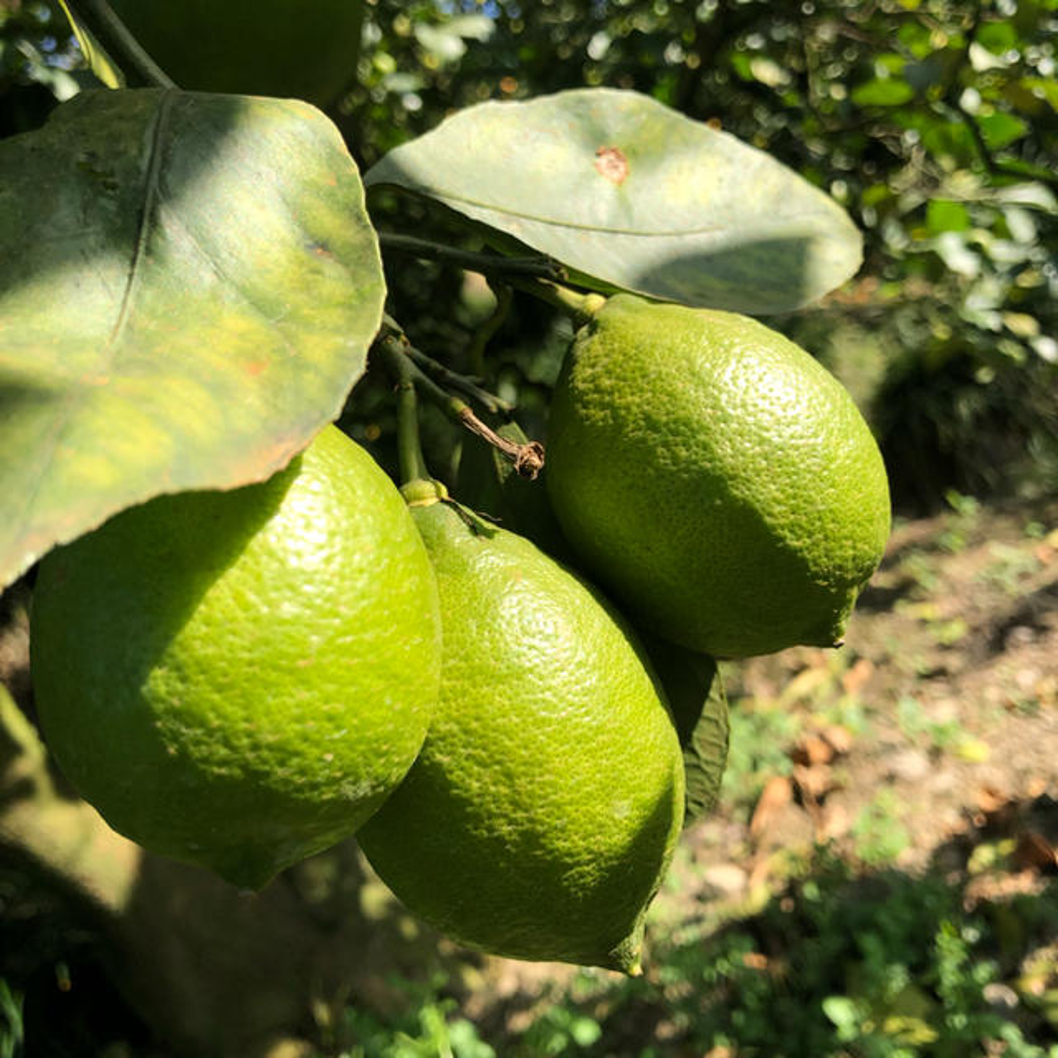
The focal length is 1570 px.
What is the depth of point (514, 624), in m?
0.227
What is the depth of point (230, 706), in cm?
19.5
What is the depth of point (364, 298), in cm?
19.7
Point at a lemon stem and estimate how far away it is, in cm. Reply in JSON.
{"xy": [471, 258], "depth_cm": 25.5}
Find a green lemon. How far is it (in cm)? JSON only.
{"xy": [531, 764], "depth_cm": 22.2}
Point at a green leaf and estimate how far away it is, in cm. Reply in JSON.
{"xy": [633, 197], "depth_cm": 28.2}
